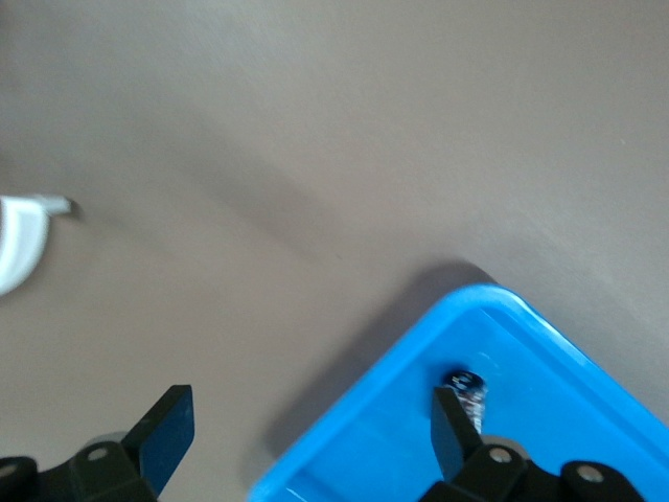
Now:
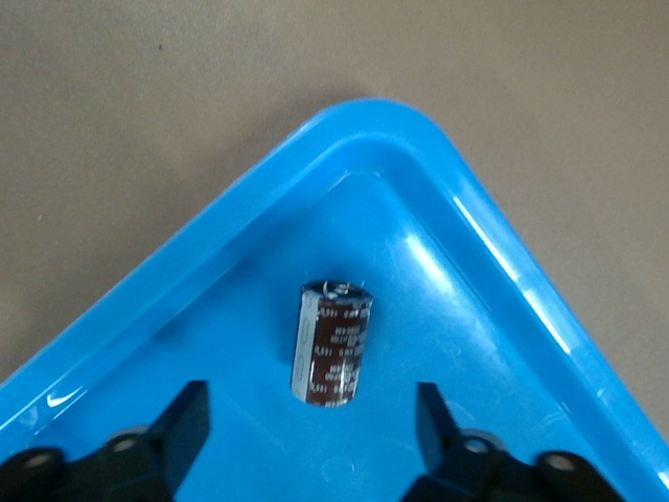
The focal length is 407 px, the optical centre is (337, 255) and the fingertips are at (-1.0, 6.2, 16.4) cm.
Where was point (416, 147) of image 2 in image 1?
[503, 306]
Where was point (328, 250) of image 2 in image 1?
[453, 353]
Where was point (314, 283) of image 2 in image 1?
[447, 375]
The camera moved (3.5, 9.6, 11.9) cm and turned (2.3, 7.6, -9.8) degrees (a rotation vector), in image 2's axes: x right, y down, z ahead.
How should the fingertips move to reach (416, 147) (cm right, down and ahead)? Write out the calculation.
Same point in image 1: (503, 306)
Lens distortion: small
With the camera's turn undone = (503, 306) rotated by (-2.3, -7.6, 9.8) degrees = (432, 342)
Parallax in y = 342 - 147 = 195 px
Pixels from centre = 342 - 255 = 87 px
Depth = (focal length * move down - pixels from centre * move ahead) / parallax = (407 * 9.6 - 87 * 11.9) / 195 = (3907.2 - 1035.3) / 195 = 2871.9 / 195 = 14.7 cm
Right of the camera = (x - centre x) * depth / focal length = (416 - 337) * 14.7 / 407 = 2.9 cm
Down from the camera = (y - centre y) * depth / focal length = (147 - 255) * 14.7 / 407 = -3.9 cm
Offset = (right, down, depth) - fingertips = (2.9, -3.9, 14.7) - (-1.0, 6.2, 16.4) = (3.9, -10.1, -1.7) cm
Is that point where the fingertips would close? no
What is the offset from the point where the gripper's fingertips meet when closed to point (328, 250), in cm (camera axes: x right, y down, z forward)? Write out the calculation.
Same point in image 1: (453, 353)
Lens distortion: small
With the camera's turn undone = (453, 353) rotated by (-2.3, -7.6, 9.8) degrees = (378, 381)
Parallax in y = 381 - 250 = 131 px
Pixels from centre = 381 - 255 = 126 px
Depth = (focal length * move down - pixels from centre * move ahead) / parallax = (407 * 9.6 - 126 * 11.9) / 131 = (3907.2 - 1499.4) / 131 = 2407.8 / 131 = 18.4 cm
Right of the camera = (x - centre x) * depth / focal length = (328 - 337) * 18.4 / 407 = -0.4 cm
Down from the camera = (y - centre y) * depth / focal length = (250 - 255) * 18.4 / 407 = -0.2 cm
Offset = (right, down, depth) - fingertips = (-0.4, -0.2, 18.4) - (-1.0, 6.2, 16.4) = (0.6, -6.4, 2.0) cm
Is that point where the fingertips would close? no
